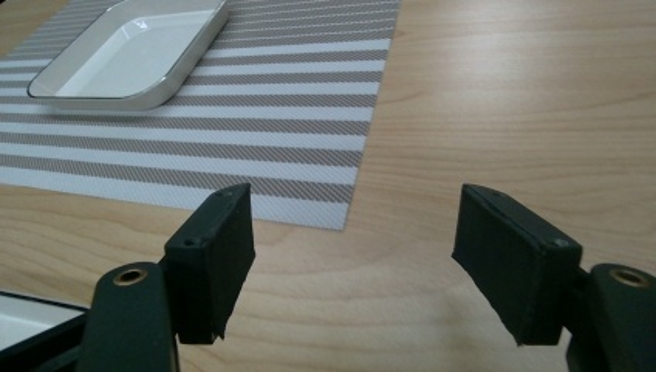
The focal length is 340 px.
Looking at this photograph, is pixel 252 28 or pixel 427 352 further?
pixel 252 28

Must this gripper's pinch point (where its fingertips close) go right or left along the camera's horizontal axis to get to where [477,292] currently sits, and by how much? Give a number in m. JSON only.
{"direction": "right", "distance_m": 0.050}

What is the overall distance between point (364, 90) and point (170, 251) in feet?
0.560

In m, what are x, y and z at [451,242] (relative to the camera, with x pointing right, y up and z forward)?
(0.053, -0.024, 0.145)

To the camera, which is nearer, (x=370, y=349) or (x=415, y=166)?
(x=370, y=349)

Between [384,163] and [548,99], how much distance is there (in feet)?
0.303

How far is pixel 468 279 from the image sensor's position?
0.134 meters

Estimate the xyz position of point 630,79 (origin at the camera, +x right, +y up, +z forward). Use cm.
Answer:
(15.5, 5.4, 17.0)

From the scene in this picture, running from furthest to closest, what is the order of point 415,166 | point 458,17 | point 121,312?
point 458,17
point 415,166
point 121,312

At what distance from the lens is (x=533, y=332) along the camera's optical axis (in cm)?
7.1

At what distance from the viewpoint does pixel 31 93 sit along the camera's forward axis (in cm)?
27.8

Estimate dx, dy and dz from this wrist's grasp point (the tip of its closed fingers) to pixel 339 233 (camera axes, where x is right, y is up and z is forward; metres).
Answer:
(-0.003, -0.016, 0.047)

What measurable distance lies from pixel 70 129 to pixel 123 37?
5.05 inches

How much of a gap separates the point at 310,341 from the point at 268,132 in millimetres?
126

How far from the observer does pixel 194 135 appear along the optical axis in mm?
226

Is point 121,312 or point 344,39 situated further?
point 344,39

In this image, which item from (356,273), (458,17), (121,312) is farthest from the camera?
(458,17)

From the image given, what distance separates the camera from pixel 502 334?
12.1 cm

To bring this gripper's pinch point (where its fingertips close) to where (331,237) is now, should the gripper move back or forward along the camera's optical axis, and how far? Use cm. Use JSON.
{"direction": "forward", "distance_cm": 4.7}

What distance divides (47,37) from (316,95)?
383mm

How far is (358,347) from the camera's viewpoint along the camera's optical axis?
13.0 cm

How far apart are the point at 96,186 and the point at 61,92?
0.488 ft

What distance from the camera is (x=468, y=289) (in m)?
0.132

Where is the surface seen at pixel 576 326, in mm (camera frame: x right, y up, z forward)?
(49, -27, 65)

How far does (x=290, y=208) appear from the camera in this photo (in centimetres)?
17.4

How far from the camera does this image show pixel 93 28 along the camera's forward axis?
33.0 cm

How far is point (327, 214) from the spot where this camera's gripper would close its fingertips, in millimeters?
56
